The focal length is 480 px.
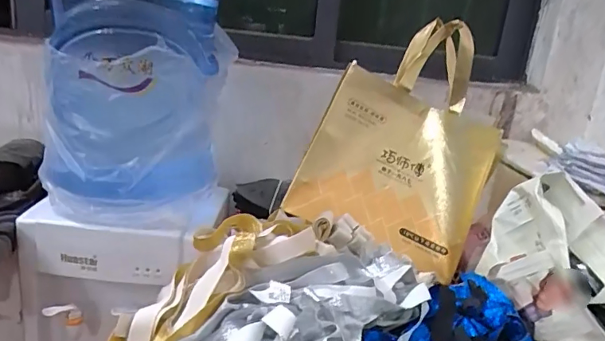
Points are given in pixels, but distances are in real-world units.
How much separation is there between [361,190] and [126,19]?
474mm

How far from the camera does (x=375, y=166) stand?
873mm

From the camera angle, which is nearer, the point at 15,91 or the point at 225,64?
the point at 225,64

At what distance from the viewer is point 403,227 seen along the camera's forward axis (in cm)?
85.8

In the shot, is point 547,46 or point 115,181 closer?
point 115,181

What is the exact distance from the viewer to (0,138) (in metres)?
1.011

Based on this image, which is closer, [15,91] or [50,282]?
[50,282]

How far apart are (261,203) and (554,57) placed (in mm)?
747

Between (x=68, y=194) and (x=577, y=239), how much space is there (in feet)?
2.483

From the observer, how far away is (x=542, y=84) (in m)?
1.107

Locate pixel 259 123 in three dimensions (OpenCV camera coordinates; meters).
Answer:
(-0.092, -0.100, 1.013)

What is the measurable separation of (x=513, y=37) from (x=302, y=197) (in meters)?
0.734

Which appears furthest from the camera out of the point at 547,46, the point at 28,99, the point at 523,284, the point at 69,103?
the point at 547,46

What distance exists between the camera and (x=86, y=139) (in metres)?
0.665

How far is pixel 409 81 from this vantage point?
0.891 metres

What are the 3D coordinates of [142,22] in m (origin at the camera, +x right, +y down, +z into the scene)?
(-0.217, -0.201, 0.650)

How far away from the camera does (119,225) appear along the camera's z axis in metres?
0.694

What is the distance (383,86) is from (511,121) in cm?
40.5

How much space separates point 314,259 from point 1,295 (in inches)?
34.80

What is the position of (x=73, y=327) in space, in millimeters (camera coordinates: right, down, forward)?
(-356, 245, 743)

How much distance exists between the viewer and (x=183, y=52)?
0.670 meters

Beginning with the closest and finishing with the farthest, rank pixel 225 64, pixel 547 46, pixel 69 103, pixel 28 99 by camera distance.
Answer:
pixel 69 103 → pixel 225 64 → pixel 28 99 → pixel 547 46

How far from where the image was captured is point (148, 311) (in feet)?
1.801
